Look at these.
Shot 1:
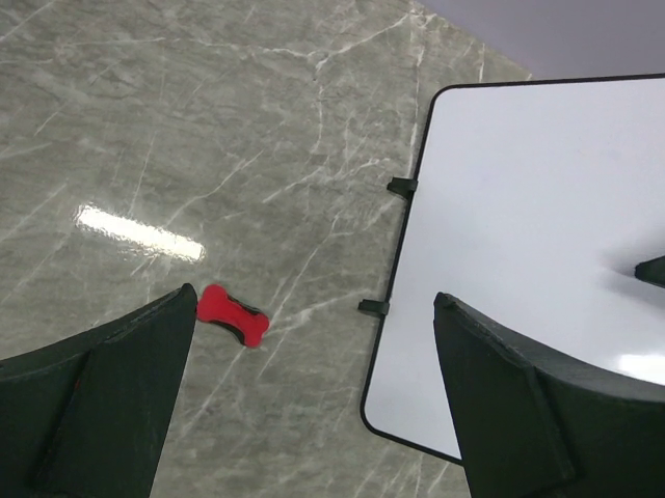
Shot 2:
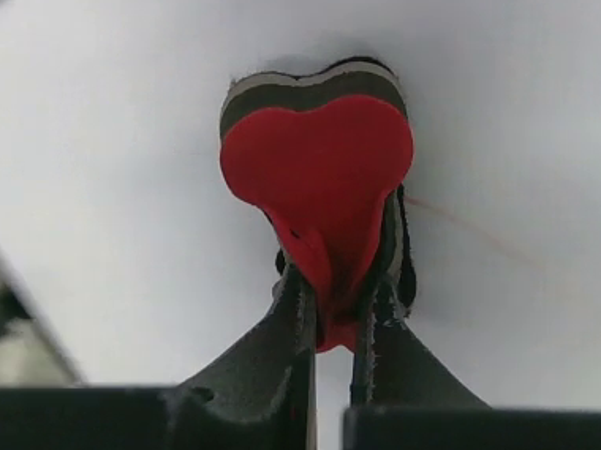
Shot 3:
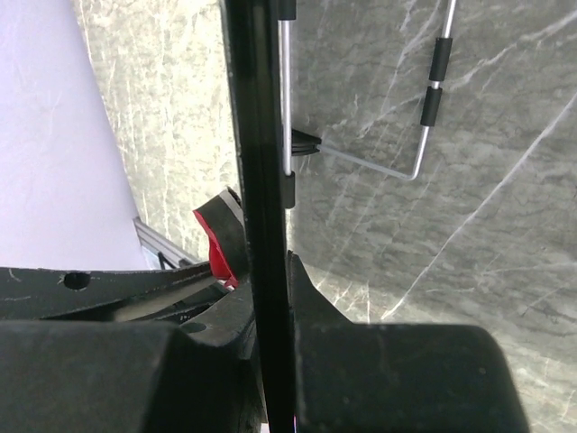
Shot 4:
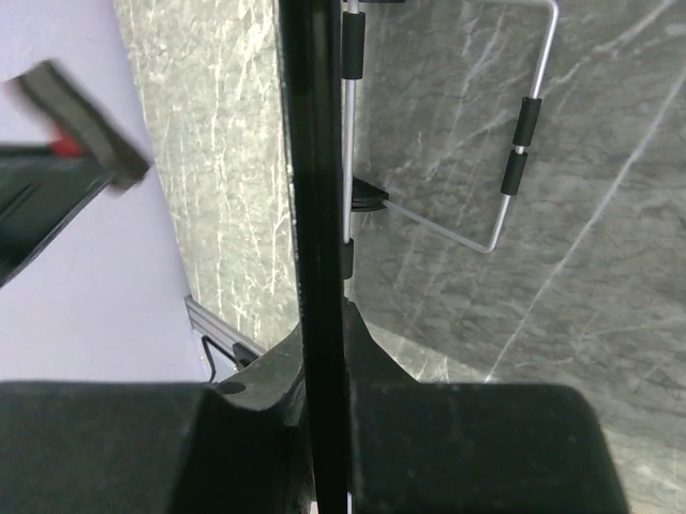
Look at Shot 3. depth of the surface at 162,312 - 152 mm
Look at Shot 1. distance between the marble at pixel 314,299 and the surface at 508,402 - 371 mm
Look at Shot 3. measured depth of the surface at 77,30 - 611 mm
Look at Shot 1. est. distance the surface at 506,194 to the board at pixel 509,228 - 39 mm
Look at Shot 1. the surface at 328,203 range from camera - 468 mm
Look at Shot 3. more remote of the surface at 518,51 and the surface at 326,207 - the surface at 326,207
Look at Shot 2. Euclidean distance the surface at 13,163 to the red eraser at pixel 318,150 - 169 mm
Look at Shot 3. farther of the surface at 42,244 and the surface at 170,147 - the surface at 42,244
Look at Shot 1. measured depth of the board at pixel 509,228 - 432 mm
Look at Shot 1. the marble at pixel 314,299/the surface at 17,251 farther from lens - the marble at pixel 314,299
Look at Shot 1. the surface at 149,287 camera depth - 393 mm
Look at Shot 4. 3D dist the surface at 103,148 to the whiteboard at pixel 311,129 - 216 mm
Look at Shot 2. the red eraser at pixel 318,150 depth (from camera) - 114 mm
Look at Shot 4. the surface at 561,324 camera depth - 277 mm
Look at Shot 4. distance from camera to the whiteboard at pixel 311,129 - 57 mm
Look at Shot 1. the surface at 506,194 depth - 441 mm
